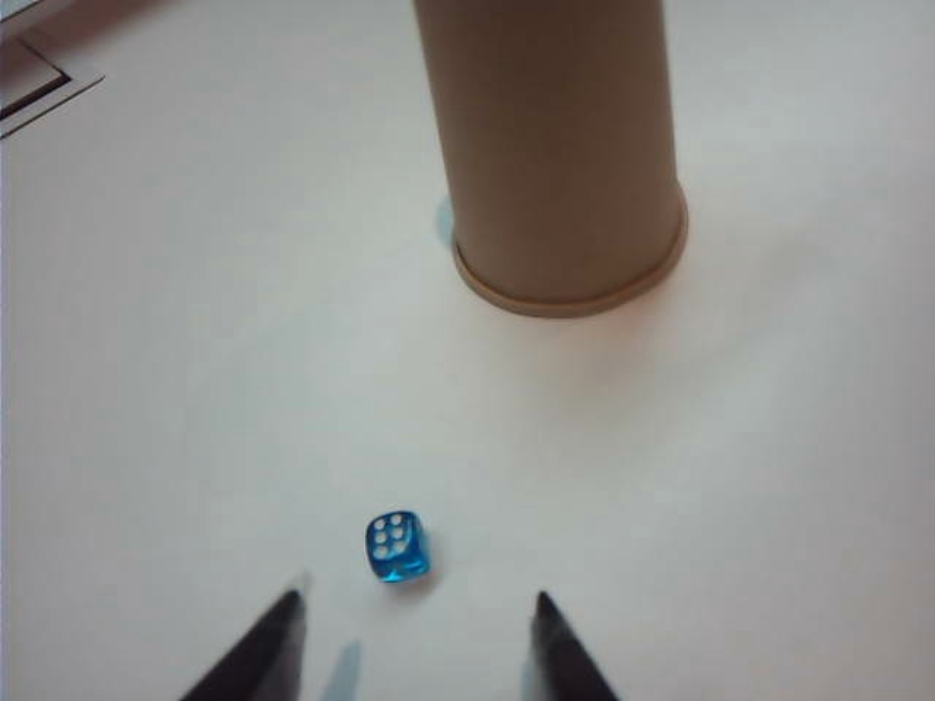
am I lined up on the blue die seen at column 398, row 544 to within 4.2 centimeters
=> yes
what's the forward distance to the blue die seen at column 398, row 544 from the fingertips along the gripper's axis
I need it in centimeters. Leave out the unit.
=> 4.1
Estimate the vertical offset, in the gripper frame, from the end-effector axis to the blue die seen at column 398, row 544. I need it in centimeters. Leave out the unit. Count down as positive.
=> 2.7
